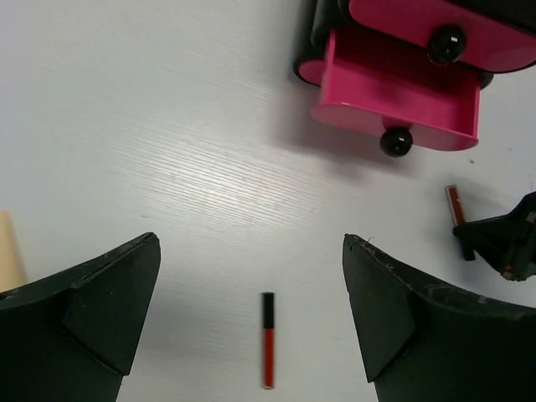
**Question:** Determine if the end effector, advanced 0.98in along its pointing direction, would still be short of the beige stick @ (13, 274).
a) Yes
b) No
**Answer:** a

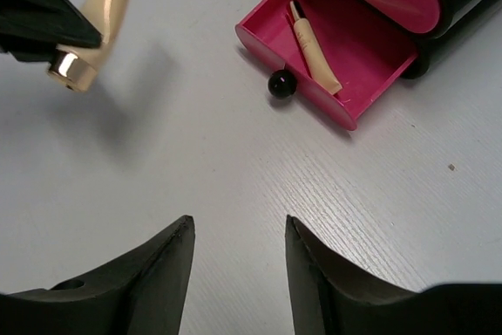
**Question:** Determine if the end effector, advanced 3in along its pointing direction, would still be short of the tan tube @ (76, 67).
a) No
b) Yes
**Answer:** b

